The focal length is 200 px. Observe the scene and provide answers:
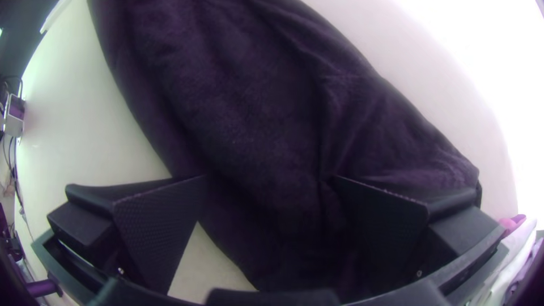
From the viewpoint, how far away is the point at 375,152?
10.0 cm

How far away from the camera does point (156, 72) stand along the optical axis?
0.379 ft

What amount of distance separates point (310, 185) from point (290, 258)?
4.7 cm

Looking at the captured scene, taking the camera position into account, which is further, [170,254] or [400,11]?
[400,11]

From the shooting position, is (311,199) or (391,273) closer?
(391,273)

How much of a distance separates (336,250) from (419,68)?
17.4 cm

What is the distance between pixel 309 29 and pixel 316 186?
3.86 inches

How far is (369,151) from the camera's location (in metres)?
0.101

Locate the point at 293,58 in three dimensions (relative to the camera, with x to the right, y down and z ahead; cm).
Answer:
(1.3, -4.5, 11.8)

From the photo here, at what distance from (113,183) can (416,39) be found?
32.6 centimetres

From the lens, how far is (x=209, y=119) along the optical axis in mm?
105

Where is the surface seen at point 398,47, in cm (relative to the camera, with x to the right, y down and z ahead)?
(12.1, -8.0, 14.8)

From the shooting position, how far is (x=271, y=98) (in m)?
0.112

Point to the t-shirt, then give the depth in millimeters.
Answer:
(243, 113), 108 millimeters

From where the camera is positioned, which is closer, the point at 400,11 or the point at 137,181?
the point at 137,181

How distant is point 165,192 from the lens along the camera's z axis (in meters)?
0.063

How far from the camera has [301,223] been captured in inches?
3.76

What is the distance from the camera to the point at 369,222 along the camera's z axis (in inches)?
2.59
